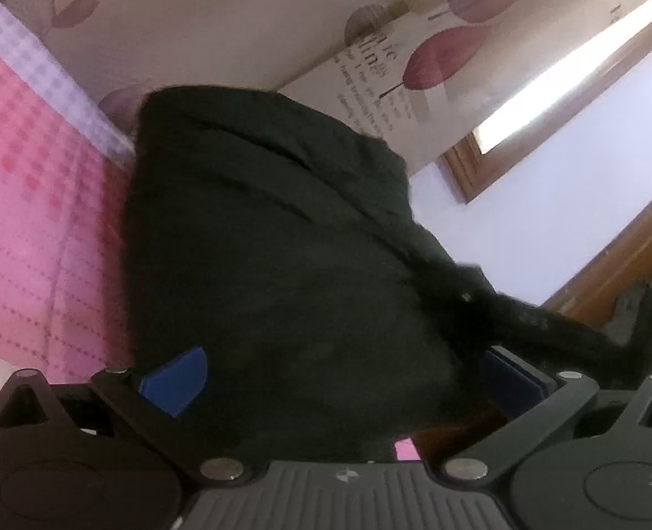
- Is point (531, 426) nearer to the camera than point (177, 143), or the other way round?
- Point (531, 426)
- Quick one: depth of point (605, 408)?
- Roughly 7.5cm
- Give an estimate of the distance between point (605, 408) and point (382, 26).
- Roughly 47.2cm
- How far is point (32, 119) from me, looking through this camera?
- Roughly 28.8cm
